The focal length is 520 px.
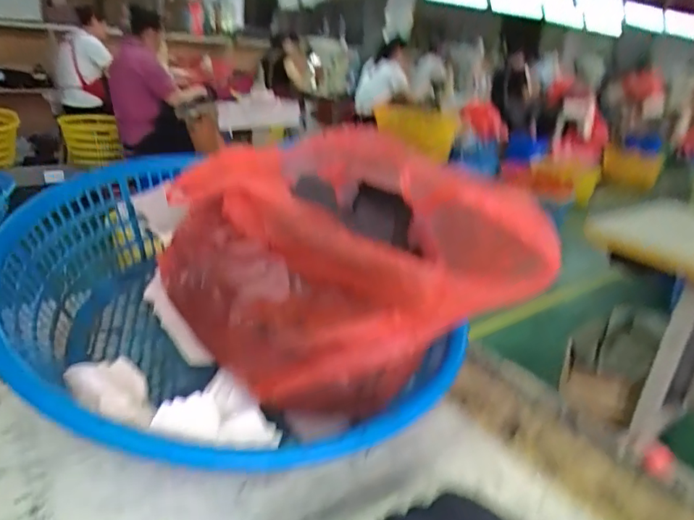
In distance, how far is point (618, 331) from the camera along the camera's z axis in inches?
70.04

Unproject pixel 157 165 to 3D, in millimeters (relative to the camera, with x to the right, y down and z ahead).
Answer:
(-272, -136, 744)

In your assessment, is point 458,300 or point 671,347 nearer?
point 458,300

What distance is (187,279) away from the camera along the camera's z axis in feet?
1.997

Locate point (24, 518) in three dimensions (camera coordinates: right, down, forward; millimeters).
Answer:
(-296, 238, 477)

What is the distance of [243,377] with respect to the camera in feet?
1.819

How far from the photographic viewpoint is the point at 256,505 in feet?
1.659

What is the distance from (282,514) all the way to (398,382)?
173 millimetres

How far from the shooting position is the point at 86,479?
516 millimetres

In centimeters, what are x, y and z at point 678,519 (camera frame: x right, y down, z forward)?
(30.9, 24.2, 48.2)

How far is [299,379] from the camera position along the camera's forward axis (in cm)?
52.4

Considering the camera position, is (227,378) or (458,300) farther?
(227,378)

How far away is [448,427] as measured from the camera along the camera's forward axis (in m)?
0.613

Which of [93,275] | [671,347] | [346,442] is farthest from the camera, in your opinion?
[671,347]

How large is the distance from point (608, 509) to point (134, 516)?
0.469 m

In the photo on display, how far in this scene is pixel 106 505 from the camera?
19.34 inches

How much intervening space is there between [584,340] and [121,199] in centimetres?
161.9

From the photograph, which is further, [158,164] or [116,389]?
[158,164]

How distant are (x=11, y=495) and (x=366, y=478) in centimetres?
34.9

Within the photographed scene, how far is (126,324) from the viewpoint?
68.4 centimetres

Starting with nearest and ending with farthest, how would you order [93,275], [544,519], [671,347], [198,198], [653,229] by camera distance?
1. [544,519]
2. [198,198]
3. [93,275]
4. [671,347]
5. [653,229]

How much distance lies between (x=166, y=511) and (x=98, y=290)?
338mm

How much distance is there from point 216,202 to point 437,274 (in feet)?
0.920
